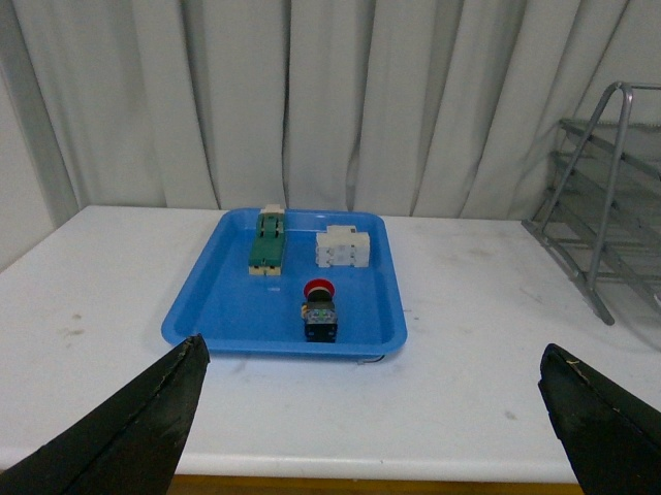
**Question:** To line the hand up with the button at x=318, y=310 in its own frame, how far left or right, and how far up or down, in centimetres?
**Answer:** left 2.1 centimeters, then down 21.7 centimeters

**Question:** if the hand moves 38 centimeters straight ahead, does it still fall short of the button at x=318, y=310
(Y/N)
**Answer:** N

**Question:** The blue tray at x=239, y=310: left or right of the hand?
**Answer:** left

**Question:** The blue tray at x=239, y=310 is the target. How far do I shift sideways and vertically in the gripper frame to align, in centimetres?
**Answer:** left 12.0 centimeters, then down 24.5 centimeters

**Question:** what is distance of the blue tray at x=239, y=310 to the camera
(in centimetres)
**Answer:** 50.6 centimeters

